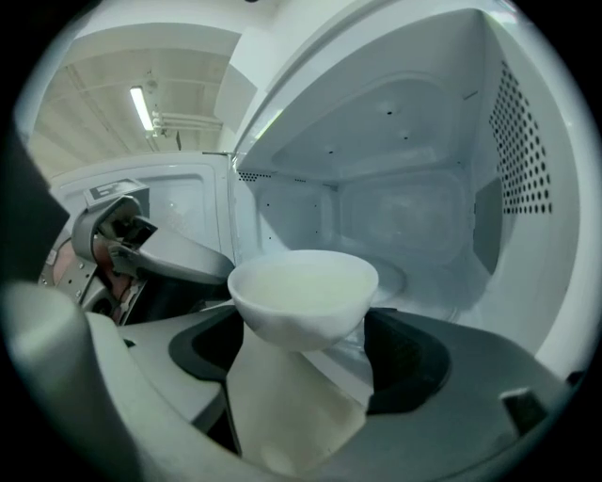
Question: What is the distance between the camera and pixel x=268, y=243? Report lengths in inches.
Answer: Maybe 10.4 in.

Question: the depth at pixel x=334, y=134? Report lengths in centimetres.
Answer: The depth is 14.7 cm.

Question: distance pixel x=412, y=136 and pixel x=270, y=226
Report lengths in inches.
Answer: Roughly 10.4 in in a straight line.

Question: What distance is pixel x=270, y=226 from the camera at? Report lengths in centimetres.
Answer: 26.6 cm.

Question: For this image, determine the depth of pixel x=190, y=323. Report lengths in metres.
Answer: The camera is 0.048 m from pixel x=190, y=323.

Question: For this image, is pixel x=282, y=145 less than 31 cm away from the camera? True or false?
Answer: True.

